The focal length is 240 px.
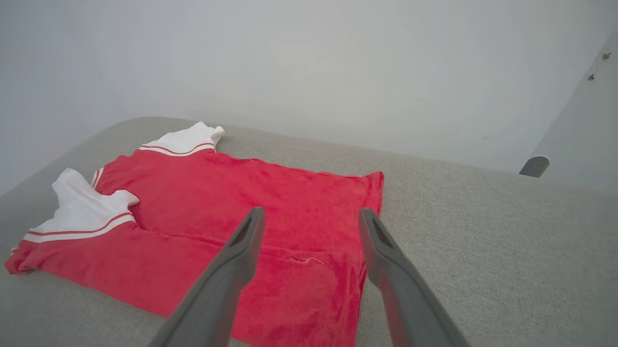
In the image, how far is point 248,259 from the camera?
3.19 inches

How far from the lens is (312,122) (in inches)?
24.67

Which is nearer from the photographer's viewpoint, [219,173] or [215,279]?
[215,279]

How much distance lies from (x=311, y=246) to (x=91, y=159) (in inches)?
18.42

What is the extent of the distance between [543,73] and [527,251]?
33.4cm

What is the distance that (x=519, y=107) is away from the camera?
1.437ft

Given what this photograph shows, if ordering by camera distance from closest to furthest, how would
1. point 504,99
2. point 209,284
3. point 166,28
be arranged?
point 209,284 → point 504,99 → point 166,28

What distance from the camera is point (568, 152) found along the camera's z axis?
460mm

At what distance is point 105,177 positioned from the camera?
0.368 metres

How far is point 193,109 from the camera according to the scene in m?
0.760

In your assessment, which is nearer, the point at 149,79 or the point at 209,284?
the point at 209,284

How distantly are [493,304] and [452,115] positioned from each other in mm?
391

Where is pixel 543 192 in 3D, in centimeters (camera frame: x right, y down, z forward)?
(32.2, 2.8, 31.9)

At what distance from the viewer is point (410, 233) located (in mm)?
269

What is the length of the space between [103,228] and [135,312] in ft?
0.422

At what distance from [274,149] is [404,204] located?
22.8cm

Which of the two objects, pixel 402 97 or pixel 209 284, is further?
pixel 402 97

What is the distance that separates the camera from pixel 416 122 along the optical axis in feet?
1.737

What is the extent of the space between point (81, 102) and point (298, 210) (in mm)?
1038

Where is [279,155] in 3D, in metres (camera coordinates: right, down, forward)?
(-0.049, -0.028, 0.399)

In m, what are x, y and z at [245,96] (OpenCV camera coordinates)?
(-0.172, -0.207, 0.651)

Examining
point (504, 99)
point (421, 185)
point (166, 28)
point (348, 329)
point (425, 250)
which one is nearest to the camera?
point (348, 329)

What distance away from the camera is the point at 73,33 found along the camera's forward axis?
727mm
